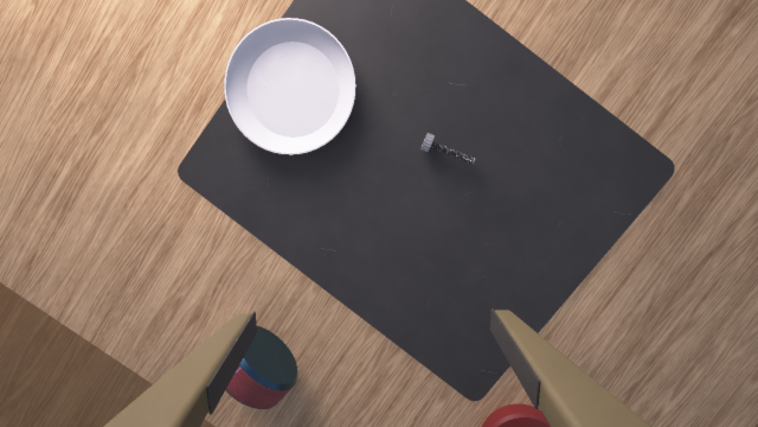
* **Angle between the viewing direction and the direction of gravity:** 6 degrees
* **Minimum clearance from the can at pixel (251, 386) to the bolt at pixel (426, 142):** 26.2 cm
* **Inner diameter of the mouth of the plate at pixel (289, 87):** 13.5 cm
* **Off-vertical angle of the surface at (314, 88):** 90 degrees
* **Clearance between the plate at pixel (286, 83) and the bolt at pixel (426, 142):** 8.1 cm
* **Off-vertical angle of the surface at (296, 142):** 62 degrees
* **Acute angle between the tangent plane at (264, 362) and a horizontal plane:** 90 degrees
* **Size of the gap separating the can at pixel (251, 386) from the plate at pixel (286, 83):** 18.6 cm
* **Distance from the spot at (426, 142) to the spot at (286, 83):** 16.4 cm
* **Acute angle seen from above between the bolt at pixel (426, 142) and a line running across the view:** 22 degrees
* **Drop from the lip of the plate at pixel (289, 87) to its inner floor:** 1.3 cm
